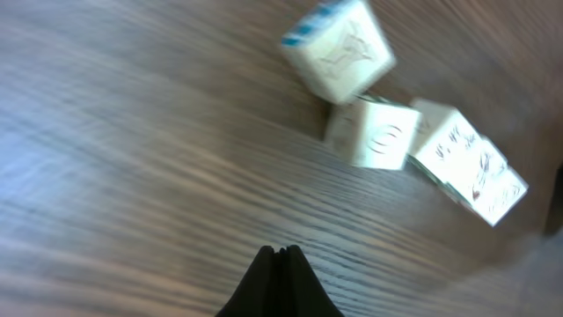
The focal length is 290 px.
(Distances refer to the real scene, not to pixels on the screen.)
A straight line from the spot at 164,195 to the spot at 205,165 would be 26 mm long.
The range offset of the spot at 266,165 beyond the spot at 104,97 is 33 mm.
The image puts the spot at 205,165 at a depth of 145 mm.
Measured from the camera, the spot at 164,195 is 145 mm away.
